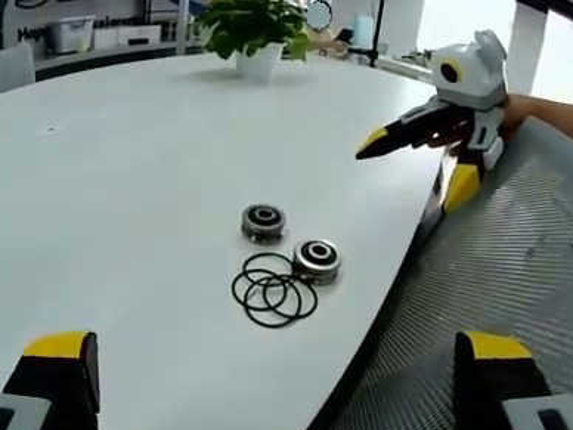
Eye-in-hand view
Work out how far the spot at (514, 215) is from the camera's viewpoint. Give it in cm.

22.6 cm.

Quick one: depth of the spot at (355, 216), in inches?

14.0 in.

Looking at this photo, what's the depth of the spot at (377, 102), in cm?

89.4 cm.

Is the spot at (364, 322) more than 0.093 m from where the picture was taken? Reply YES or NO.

YES.

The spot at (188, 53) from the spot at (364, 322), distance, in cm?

296.9 cm.

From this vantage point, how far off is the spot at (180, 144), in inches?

17.7 in.

